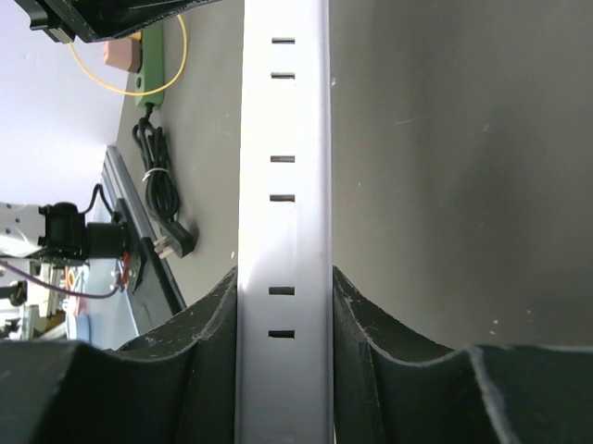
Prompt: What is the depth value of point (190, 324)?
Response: That's 3 inches.

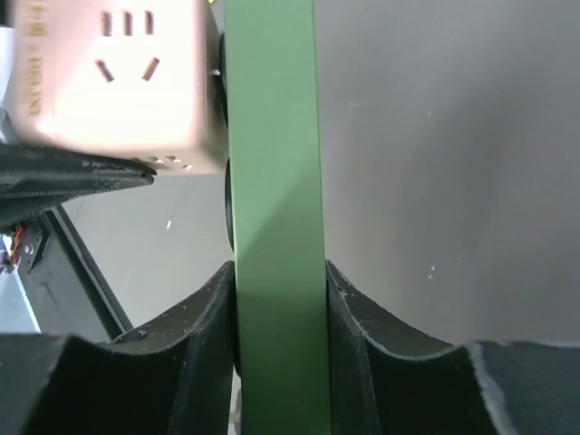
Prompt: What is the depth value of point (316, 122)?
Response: That's 4 inches.

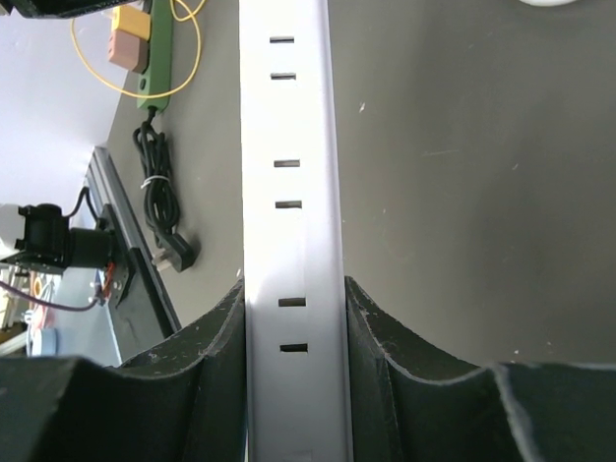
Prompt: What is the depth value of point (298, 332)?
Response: That's 4 inches.

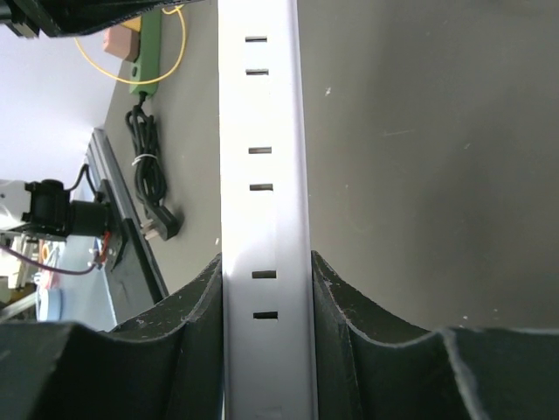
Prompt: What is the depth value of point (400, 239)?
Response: That's 8 inches.

